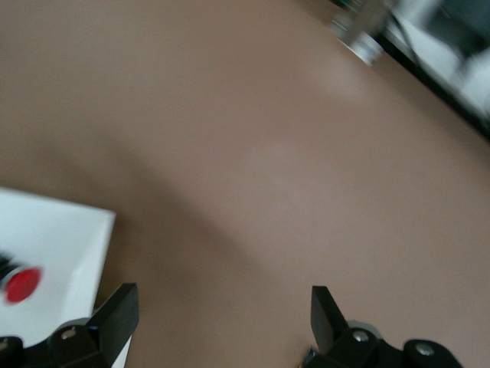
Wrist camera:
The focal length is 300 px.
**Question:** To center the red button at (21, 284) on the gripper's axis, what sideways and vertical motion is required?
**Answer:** The gripper should go 31.3 centimetres to the left and 11.3 centimetres down.

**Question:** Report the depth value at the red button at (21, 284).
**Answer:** I'd say 42.4 centimetres.

